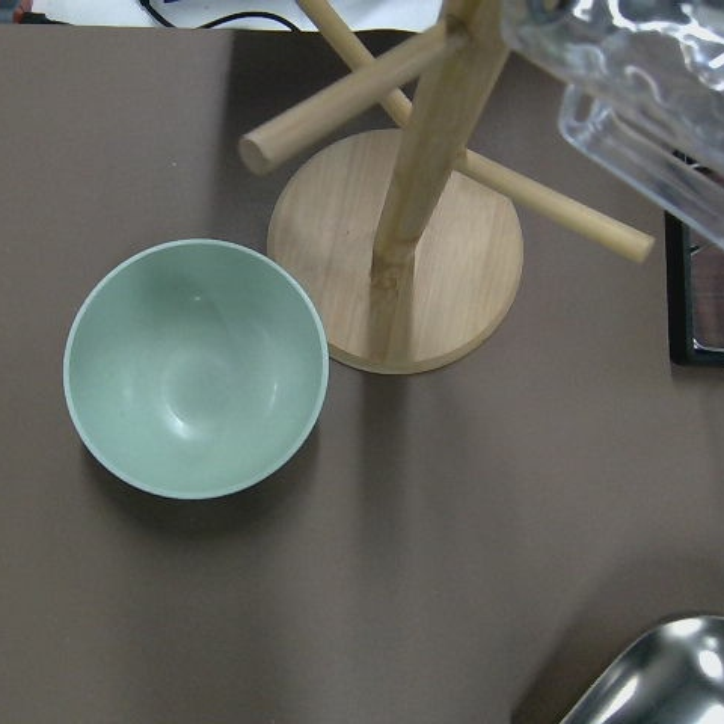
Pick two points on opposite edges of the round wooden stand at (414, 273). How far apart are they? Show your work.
Real span ≈ 14.8 cm
Opposite edges: (283, 191), (496, 325)
Span in pixels = sqrt((496 - 283)^2 + (325 - 191)^2) = 252 px
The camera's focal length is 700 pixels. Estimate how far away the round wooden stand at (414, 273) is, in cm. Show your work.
Depth = focal length * real span / span in pixels = 700 * 14.8 / 252 = 41.1 cm
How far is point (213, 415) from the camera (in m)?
0.394
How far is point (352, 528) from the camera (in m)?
0.388
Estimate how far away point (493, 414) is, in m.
0.398
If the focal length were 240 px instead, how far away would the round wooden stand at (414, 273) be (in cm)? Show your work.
Depth = focal length * real span / span in pixels = 240 * 14.8 / 252 = 14.1 cm
